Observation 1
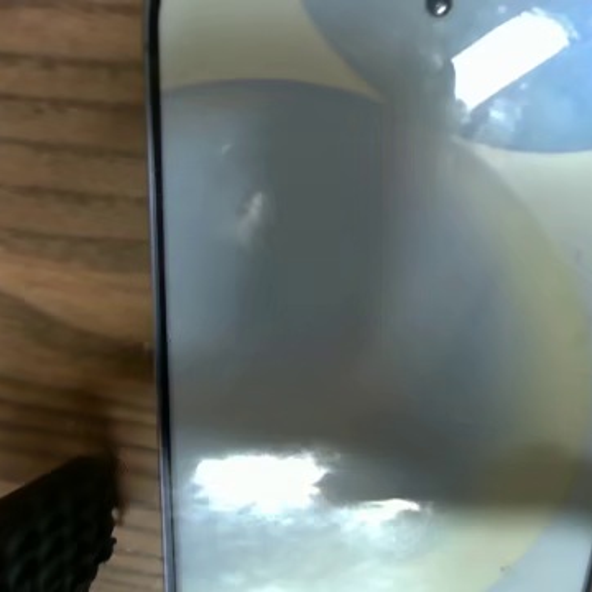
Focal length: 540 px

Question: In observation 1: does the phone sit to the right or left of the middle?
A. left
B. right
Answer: B

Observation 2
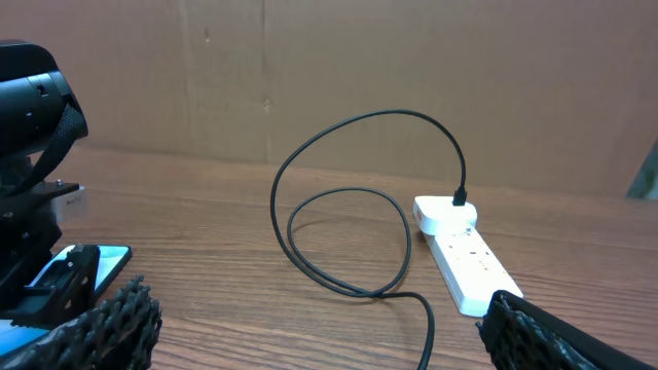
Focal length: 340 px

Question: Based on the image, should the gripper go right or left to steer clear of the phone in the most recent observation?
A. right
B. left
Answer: A

